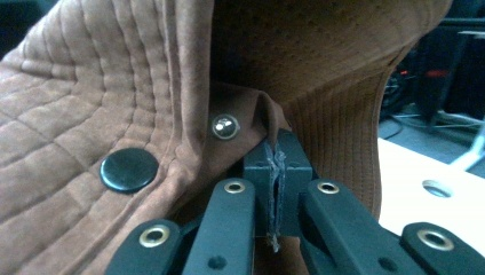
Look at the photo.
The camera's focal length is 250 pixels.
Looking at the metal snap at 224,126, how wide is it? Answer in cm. 1
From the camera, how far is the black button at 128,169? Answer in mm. 87
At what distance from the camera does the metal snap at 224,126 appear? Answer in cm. 9
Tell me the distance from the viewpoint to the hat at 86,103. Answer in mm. 108
